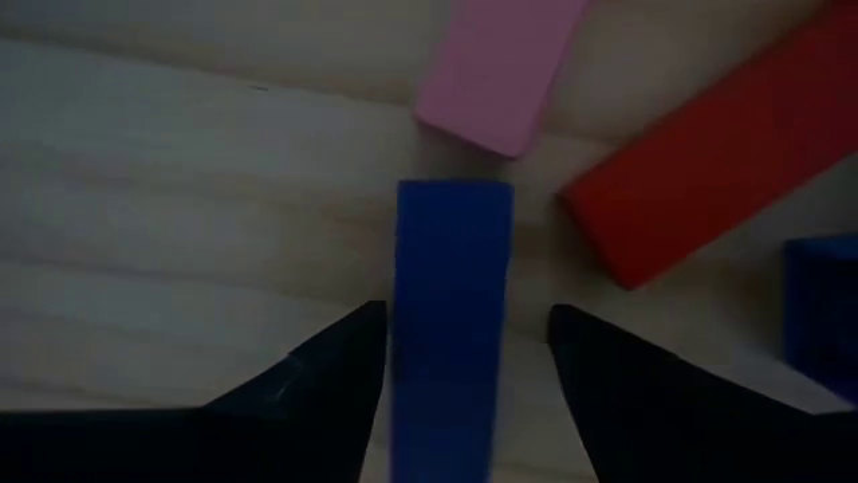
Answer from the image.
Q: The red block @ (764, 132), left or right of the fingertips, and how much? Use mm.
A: Close to 57 millimeters right.
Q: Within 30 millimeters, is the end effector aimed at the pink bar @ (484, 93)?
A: no
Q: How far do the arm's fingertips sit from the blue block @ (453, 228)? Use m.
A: The fingertips are 0.030 meters from the blue block @ (453, 228).
